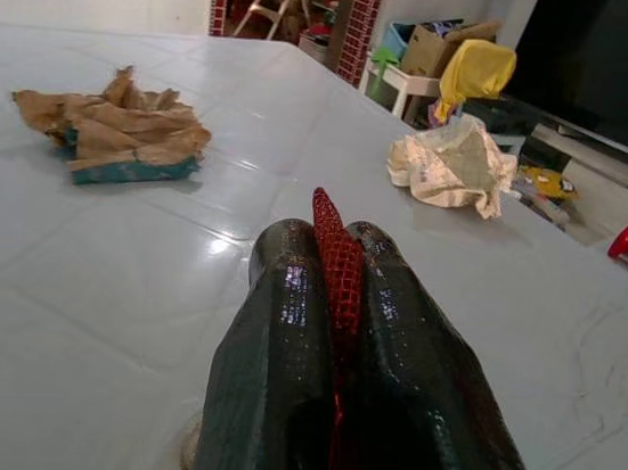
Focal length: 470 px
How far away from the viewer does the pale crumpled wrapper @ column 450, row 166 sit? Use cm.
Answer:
around 44.1cm
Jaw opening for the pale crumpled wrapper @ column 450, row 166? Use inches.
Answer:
around 4.6in
